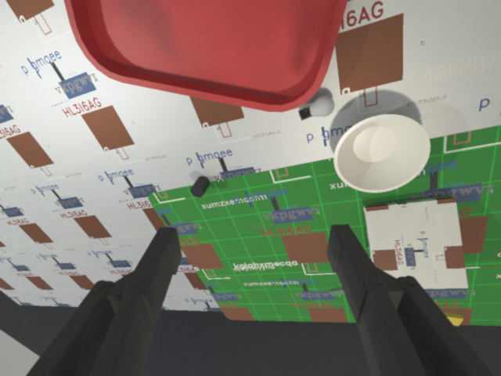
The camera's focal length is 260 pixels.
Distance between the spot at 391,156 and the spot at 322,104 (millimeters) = 101
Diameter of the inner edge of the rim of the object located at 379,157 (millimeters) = 80
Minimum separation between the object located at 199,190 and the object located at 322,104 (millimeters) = 152
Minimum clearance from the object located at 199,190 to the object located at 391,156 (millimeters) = 166
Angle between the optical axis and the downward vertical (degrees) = 37
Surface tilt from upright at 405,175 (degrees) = 30
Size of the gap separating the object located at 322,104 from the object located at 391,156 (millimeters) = 25
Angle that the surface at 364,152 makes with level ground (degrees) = 0
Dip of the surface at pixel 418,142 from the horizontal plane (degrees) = 59
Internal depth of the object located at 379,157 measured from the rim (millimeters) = 28
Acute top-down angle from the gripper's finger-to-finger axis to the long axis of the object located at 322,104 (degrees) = 25
